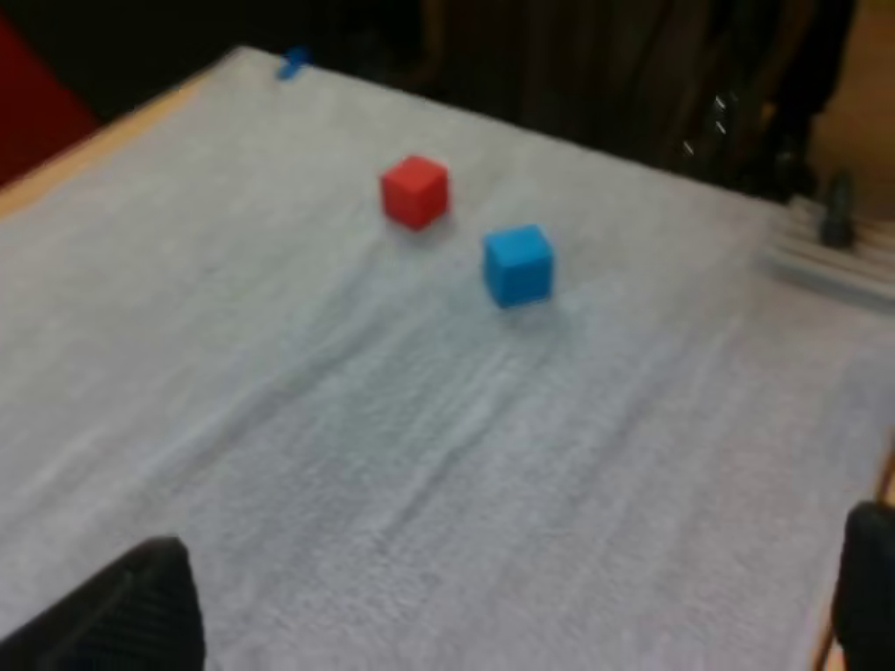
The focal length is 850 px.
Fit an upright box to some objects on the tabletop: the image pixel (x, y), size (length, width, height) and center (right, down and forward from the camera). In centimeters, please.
blue cube: [519, 262]; [4.3, 3.9, 3.4]; [4.8, -4.5, 58.5] cm

